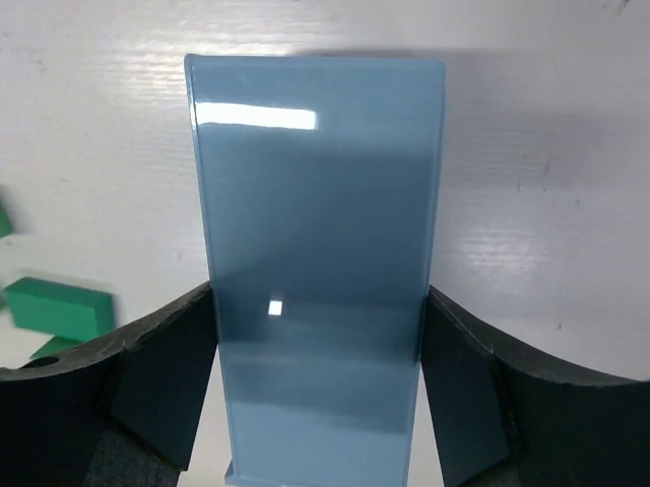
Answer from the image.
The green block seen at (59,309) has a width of 30 mm.
